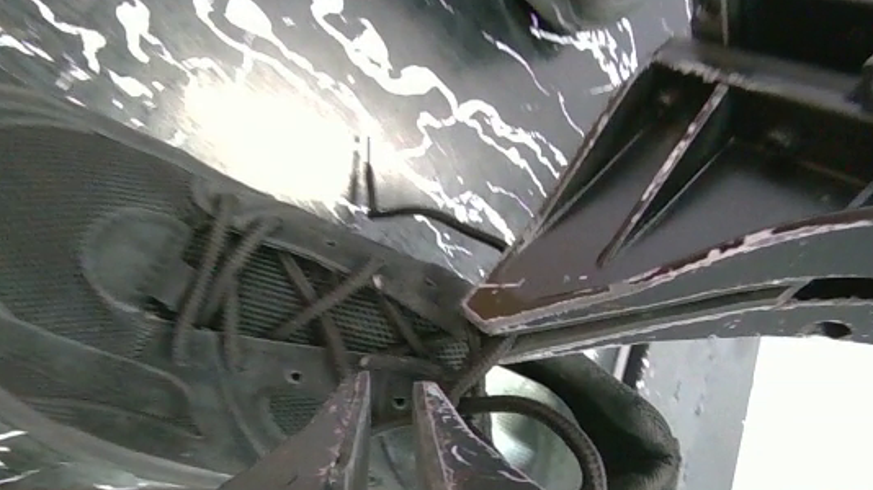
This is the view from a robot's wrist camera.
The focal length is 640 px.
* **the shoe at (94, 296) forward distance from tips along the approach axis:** 0.028 metres.
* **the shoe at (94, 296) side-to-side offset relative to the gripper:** Left: 0.079 metres.
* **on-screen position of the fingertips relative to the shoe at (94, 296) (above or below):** Below.
